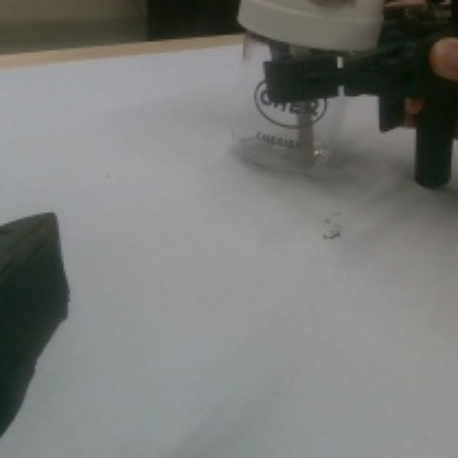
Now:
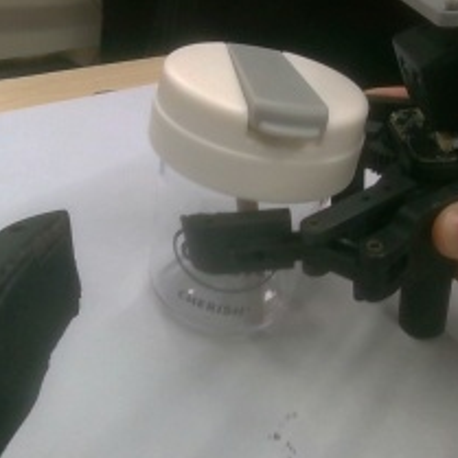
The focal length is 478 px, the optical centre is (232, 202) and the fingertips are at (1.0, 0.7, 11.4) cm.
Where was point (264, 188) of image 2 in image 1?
[318, 37]
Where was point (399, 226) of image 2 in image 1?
[407, 51]
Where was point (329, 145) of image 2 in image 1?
[360, 9]
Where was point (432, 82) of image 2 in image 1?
out of view
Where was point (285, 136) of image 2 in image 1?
out of view
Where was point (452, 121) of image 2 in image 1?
out of view
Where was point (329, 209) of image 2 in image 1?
[361, 53]
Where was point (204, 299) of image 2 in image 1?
[275, 135]
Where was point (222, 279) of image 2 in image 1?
[288, 114]
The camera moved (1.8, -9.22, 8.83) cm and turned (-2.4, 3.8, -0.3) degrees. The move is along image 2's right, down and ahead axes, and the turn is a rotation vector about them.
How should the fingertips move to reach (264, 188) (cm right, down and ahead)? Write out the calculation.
Same point in image 1: (318, 37)
Lens distortion: small
Corrected for the turn = (318, 37) rotated by (2.4, -3.8, 0.3) degrees = (288, 16)
Parallax in y = 16 - 188 = -172 px
Pixels from centre = 16 - 202 = -186 px
Depth = (focal length * move down - pixels from centre * move ahead) / parallax = (478 * (-9.22) - (-186) * 8.83) / (-172) = (-4407.16 - (-1642.38)) / (-172) = -2764.78 / (-172) = 16.1 cm
Right of the camera = (x - centre x) * depth / focal length = (264 - 232) * 16.1 / 478 = 1.1 cm
Down from the camera = (y - centre y) * depth / focal length = (188 - 202) * 16.1 / 478 = -0.5 cm
Offset = (right, down, depth) - fingertips = (1.1, -0.5, 16.1) - (1.0, 0.7, 11.4) = (0.1, -1.2, 4.7) cm
If I closed now, would that point be between the fingertips? no
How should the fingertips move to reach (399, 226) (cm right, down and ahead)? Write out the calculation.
Same point in image 1: (407, 51)
Lens distortion: small
Corrected for the turn = (407, 51) rotated by (2.4, -3.8, 0.3) degrees = (375, 33)
Parallax in y = 33 - 226 = -193 px
Pixels from centre = 33 - 202 = -169 px
Depth = (focal length * move down - pixels from centre * move ahead) / parallax = (478 * (-9.22) - (-169) * 8.83) / (-193) = (-4407.16 - (-1492.27)) / (-193) = -2914.89 / (-193) = 15.1 cm
Right of the camera = (x - centre x) * depth / focal length = (399 - 232) * 15.1 / 478 = 5.3 cm
Down from the camera = (y - centre y) * depth / focal length = (226 - 202) * 15.1 / 478 = 0.8 cm
Offset = (right, down, depth) - fingertips = (5.3, 0.8, 15.1) - (1.0, 0.7, 11.4) = (4.3, 0.1, 3.7) cm
If I closed now, would that point be between the fingertips? no
